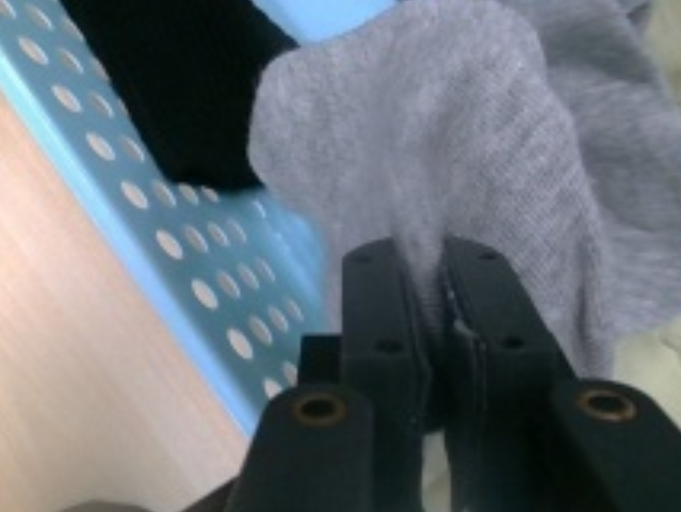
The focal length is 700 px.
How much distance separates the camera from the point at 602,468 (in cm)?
6.0

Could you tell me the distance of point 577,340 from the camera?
5.29 inches

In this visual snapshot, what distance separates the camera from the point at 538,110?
0.394 feet

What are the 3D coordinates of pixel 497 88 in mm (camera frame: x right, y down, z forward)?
(28, -29, 121)

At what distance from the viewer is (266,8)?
0.767ft

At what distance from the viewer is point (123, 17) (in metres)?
0.212

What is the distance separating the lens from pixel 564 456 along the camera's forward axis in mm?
67

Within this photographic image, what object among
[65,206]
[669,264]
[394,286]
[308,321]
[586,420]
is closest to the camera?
[586,420]

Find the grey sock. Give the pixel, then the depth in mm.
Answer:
(481, 145), 122 mm

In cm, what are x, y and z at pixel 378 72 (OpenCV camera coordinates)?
(0.8, -3.8, 14.2)

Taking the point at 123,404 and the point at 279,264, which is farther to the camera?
the point at 123,404

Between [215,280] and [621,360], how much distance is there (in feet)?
0.394

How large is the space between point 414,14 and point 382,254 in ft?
0.180

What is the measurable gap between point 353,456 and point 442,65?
8.3 cm

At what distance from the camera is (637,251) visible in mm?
194

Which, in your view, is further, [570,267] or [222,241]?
[222,241]

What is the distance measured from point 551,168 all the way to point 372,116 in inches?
1.59

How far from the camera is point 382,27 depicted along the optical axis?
0.143m
